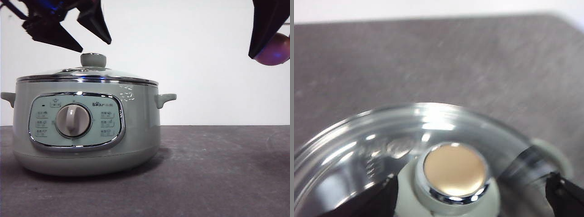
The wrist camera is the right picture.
Measure how far the knob at <453, 182> is from the gripper's fingertips.
A: 0.02 metres B: 0.06 metres C: 0.03 metres D: 0.12 metres
Answer: C
